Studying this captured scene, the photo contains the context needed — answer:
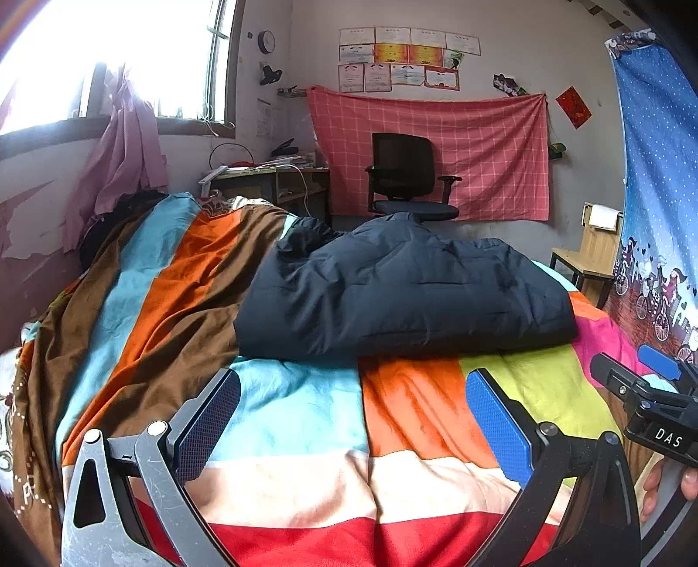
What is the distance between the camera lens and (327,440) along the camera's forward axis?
245 mm

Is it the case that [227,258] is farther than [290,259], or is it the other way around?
[227,258]

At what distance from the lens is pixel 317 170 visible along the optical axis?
4.741ft

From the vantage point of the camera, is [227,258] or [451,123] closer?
[227,258]

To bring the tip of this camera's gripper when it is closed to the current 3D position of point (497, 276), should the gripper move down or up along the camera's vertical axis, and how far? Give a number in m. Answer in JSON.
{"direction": "up", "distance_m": 0.059}

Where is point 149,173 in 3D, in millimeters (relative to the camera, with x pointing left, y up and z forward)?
(641, 387, 620)

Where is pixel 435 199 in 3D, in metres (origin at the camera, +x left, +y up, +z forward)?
(-0.604, 0.667, 1.748)

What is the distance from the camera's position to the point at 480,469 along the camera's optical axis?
0.203m

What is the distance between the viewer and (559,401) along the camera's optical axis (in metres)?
0.241

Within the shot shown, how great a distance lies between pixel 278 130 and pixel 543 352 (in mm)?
1952

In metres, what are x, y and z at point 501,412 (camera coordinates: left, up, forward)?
(-0.049, -0.039, 0.071)

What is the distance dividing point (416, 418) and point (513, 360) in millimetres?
165

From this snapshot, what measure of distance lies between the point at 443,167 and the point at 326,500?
1990 millimetres

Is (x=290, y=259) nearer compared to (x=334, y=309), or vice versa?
(x=334, y=309)

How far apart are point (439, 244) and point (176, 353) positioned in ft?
1.348

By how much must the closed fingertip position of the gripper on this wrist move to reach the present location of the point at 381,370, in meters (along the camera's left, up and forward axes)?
(-0.044, -0.067, 0.217)

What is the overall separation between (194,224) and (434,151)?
5.451ft

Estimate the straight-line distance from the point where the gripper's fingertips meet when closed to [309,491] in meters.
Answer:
0.154

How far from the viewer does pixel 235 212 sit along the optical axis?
30.34 inches

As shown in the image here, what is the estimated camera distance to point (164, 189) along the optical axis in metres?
0.724

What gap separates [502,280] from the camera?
350mm

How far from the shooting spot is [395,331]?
30.9cm

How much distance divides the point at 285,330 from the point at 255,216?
505mm

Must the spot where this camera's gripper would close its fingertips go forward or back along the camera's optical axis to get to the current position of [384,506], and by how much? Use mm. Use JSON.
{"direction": "forward", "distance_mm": 47}

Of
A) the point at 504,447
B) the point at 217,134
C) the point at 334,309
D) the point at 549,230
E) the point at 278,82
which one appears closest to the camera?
the point at 504,447

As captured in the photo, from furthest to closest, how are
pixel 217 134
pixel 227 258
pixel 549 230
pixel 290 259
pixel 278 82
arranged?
1. pixel 549 230
2. pixel 278 82
3. pixel 217 134
4. pixel 227 258
5. pixel 290 259

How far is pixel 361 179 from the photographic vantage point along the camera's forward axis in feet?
5.896
